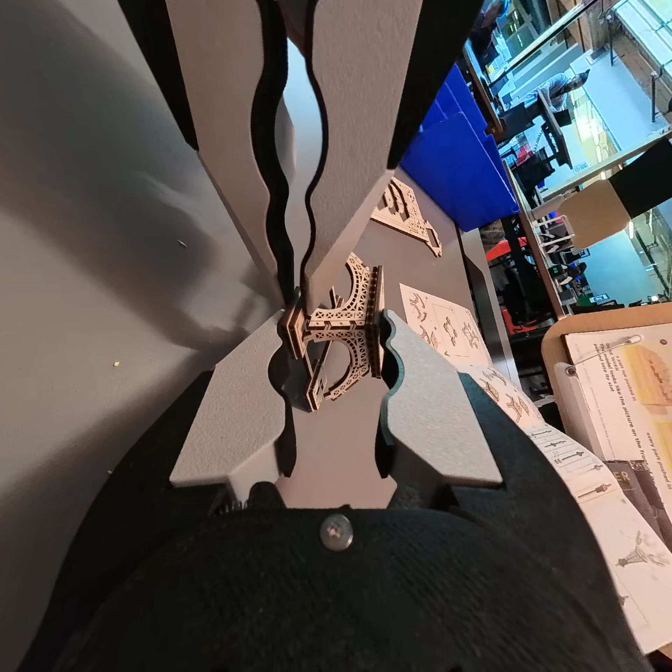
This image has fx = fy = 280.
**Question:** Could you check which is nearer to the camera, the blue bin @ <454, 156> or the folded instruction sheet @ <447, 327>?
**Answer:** The folded instruction sheet.

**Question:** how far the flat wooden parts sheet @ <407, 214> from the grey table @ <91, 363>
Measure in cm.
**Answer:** 39.1 cm.

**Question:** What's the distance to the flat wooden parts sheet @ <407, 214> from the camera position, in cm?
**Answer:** 39.7 cm.

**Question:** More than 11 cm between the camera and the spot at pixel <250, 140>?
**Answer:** Nope.

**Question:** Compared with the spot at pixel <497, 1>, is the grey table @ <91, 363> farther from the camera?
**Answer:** Nope.

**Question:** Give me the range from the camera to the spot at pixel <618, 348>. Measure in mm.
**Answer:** 335 mm.

